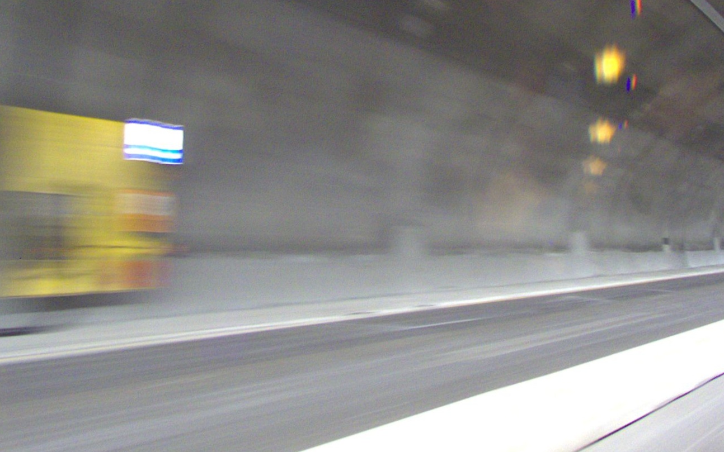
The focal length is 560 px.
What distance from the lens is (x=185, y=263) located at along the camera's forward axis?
32.2 ft

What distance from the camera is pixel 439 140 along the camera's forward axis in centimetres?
1439

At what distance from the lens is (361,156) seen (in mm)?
12829

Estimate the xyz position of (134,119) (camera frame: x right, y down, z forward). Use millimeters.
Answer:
(-3781, -1698, 8983)

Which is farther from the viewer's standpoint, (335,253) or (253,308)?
(335,253)

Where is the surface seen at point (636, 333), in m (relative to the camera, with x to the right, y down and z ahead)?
(4.36, 1.66, 9.23)

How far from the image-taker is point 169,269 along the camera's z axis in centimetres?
957

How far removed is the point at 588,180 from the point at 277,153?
46.0ft

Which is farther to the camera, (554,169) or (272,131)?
(554,169)

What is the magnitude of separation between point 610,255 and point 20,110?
21567 mm

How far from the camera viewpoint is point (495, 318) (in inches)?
414

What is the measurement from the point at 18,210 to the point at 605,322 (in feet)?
32.3

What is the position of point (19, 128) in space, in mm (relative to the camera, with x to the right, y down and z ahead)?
(-4678, -1284, 7263)

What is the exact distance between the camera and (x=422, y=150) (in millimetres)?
14203

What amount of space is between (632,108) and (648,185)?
6848mm

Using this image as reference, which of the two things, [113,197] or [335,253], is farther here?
[335,253]

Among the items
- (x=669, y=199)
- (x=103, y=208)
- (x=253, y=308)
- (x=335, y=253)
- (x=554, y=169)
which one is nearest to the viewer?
(x=103, y=208)

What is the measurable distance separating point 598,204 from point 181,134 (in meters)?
17.7

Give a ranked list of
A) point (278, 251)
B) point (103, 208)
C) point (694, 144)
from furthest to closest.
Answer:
point (694, 144)
point (278, 251)
point (103, 208)

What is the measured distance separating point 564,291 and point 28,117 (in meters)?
14.2

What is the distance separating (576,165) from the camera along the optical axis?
19.9m

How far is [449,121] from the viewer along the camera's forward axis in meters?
14.3

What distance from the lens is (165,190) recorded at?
964 centimetres
